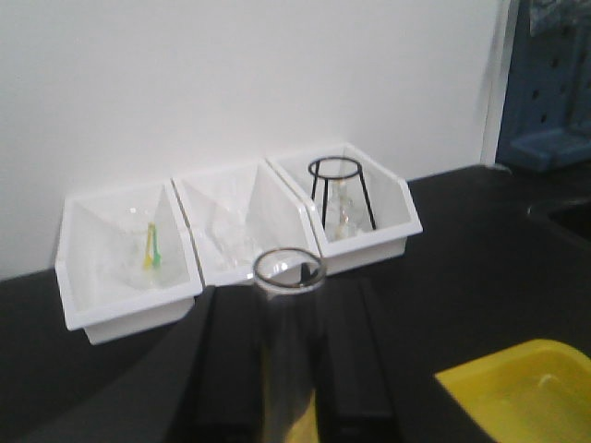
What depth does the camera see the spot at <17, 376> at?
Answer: Looks like 54.0 centimetres.
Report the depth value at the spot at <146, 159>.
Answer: That's 70.7 centimetres.
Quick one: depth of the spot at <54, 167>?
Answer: It's 66.2 centimetres away.
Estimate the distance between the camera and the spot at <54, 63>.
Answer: About 60.7 centimetres.
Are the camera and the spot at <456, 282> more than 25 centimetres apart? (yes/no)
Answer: yes
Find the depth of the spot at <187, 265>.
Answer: Roughly 56.4 centimetres.
